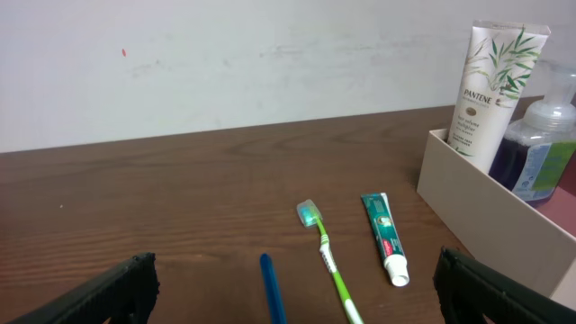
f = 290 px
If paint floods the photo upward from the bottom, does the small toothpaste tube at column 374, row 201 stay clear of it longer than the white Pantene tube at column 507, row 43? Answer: no
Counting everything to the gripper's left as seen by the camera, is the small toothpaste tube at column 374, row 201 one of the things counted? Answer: no
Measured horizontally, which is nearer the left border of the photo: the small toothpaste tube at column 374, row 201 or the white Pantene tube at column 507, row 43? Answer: the small toothpaste tube
